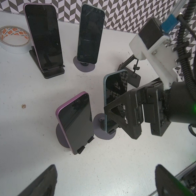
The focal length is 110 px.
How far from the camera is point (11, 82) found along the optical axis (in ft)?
1.115

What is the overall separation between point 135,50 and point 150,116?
0.099 metres

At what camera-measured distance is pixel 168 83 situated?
148 mm

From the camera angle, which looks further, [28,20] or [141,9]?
[141,9]

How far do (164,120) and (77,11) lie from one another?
603 millimetres

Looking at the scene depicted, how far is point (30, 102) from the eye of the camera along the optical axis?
327 millimetres

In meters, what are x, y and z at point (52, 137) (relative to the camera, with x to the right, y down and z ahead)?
(-0.122, 0.102, 0.300)

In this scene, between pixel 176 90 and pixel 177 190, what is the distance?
0.122m

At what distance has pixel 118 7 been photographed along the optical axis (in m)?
0.592

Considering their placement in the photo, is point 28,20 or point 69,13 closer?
point 28,20

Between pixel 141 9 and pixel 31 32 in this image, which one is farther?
pixel 141 9

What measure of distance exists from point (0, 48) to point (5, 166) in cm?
33.8

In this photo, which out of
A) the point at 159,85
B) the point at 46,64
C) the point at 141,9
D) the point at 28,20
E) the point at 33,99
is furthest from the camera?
the point at 141,9

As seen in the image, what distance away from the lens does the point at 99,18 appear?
35.1 centimetres

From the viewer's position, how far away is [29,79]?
36.1 cm

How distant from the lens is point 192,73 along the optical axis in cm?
13.6

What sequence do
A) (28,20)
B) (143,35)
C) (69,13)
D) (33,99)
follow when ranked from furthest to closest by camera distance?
(69,13), (33,99), (28,20), (143,35)

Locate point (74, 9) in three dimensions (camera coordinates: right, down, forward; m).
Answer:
(-0.105, -0.376, 0.549)

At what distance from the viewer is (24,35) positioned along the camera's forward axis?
1.396ft

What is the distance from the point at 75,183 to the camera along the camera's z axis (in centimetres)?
26.5

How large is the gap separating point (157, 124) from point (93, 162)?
0.743 ft

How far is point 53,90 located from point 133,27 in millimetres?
626

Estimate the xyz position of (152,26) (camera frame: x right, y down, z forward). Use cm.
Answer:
(7.5, -9.1, 15.5)
